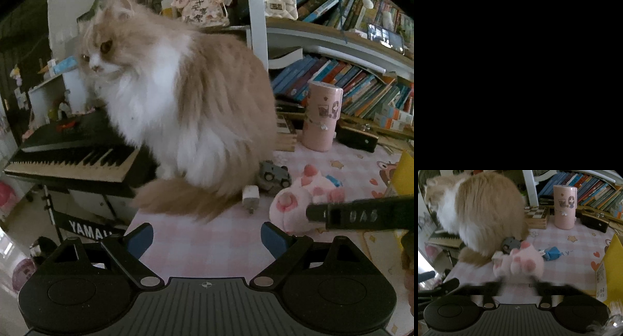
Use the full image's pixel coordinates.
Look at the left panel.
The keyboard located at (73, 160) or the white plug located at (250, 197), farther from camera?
The keyboard is more distant.
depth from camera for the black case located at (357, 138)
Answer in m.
I'd estimate 0.402 metres.
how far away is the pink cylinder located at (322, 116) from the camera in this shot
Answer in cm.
I'd say 36.4 centimetres.
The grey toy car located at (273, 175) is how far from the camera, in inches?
Somewhere near 11.4 inches.
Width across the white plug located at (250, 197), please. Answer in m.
0.026 metres wide.
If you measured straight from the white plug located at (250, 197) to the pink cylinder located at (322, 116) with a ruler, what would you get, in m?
Roughly 0.269 metres.
